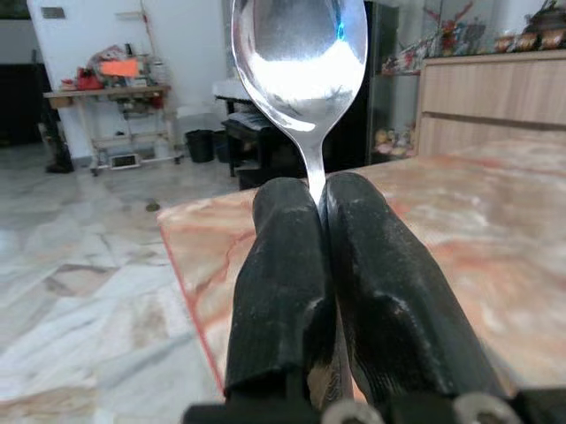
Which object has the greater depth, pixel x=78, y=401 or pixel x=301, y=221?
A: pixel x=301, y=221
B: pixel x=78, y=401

B: pixel x=78, y=401

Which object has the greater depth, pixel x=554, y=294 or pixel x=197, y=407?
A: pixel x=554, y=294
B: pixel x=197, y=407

A: pixel x=554, y=294

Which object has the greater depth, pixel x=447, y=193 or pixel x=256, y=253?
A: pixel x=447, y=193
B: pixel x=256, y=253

A: pixel x=447, y=193

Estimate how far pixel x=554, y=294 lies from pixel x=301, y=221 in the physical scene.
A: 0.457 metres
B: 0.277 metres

B: 0.277 metres

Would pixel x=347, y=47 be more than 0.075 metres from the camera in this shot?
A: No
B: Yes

B: Yes

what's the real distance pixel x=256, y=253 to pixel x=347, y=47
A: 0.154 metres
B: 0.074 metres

B: 0.074 metres

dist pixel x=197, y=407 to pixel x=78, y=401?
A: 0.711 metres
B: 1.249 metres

B: 1.249 metres

